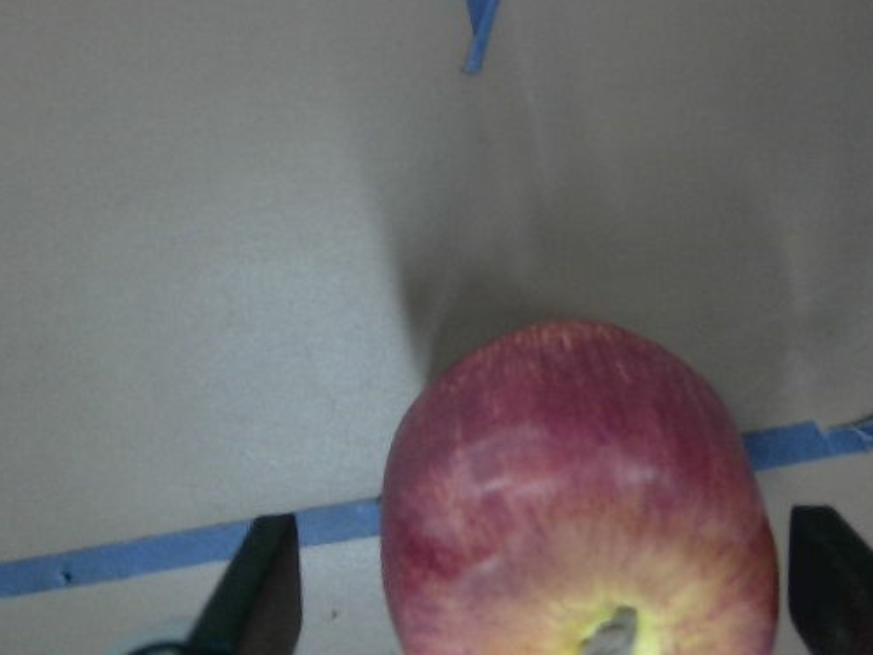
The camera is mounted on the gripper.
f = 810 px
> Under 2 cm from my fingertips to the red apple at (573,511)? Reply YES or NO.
NO
